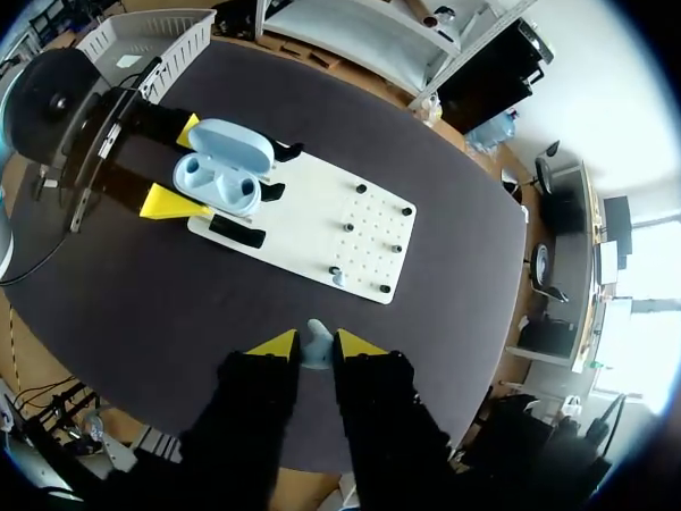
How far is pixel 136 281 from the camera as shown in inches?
9.17

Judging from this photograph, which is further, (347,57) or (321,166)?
(347,57)

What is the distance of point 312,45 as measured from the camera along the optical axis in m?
1.091

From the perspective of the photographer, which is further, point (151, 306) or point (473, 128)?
point (473, 128)

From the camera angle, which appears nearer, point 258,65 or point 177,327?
point 177,327

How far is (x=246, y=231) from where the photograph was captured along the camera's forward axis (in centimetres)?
25.4

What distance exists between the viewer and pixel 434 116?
1274mm

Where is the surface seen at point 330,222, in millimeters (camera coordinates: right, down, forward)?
(-13, -45, 318)

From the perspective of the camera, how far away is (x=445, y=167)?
1.331 ft

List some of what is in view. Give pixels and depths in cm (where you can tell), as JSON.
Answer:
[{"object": "open case", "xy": [226, 178], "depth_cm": 10.8}, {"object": "small pale blue earbud", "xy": [317, 350]}]

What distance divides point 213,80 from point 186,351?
1.371 ft

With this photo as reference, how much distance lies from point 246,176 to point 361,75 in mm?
1587

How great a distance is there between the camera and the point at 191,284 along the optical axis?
26.1cm

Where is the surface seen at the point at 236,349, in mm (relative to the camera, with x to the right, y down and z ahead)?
(-133, 124, 275)

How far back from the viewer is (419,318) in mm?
366

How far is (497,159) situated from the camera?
1.611m

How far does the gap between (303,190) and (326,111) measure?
0.480 feet

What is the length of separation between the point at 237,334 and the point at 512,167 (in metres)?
2.417
